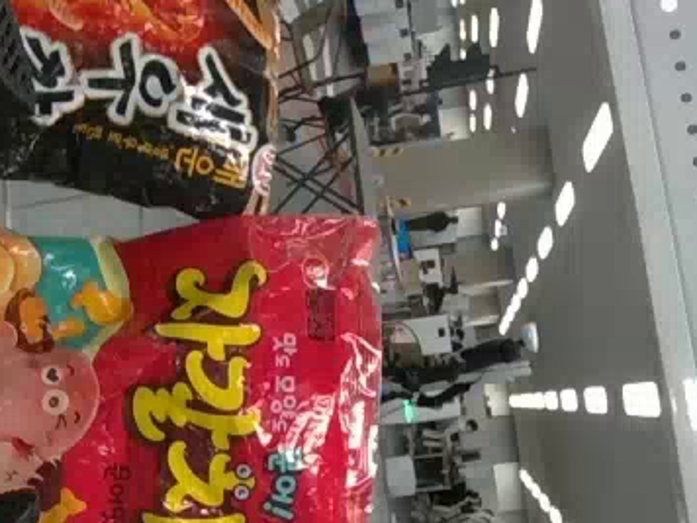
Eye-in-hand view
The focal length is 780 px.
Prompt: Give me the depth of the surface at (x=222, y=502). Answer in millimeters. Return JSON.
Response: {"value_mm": 319}

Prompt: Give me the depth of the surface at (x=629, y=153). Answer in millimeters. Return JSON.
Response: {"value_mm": 368}

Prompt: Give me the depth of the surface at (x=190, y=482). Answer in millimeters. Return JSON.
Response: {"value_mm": 318}

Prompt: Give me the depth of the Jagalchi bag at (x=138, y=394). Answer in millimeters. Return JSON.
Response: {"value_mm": 316}

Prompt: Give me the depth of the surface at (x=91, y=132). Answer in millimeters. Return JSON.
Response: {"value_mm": 347}

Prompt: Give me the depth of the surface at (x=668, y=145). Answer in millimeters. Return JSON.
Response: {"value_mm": 364}

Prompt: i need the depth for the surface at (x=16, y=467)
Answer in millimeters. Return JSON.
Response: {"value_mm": 303}

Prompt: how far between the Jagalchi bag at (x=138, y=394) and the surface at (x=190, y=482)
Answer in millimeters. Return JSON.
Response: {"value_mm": 43}

